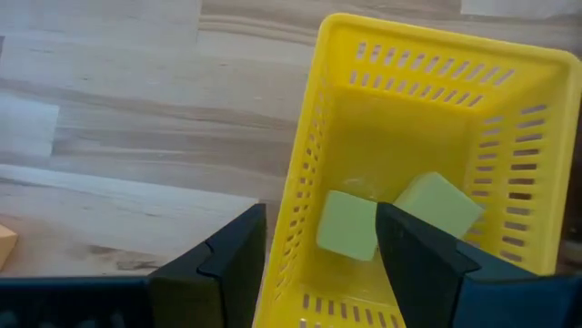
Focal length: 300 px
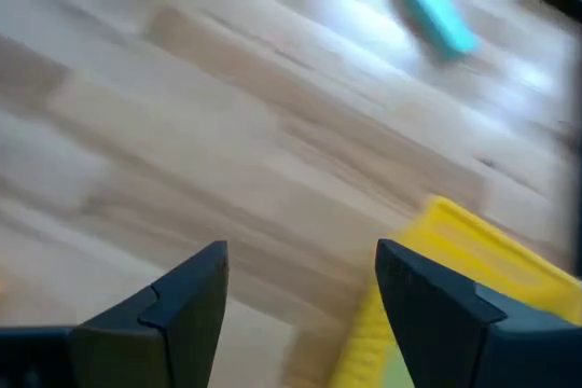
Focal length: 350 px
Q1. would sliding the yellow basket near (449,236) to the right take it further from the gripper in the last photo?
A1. yes

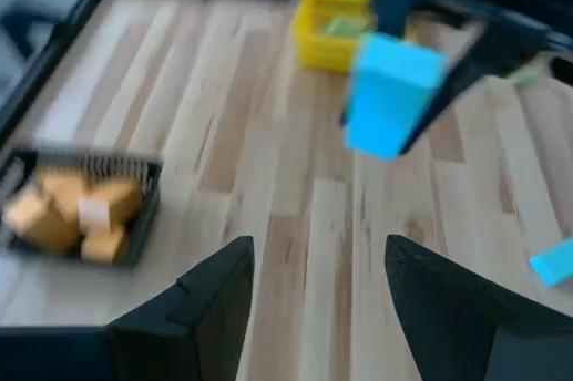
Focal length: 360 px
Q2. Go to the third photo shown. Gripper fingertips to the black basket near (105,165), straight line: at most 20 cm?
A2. no

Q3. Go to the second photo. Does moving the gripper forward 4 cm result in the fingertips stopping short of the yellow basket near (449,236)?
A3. yes

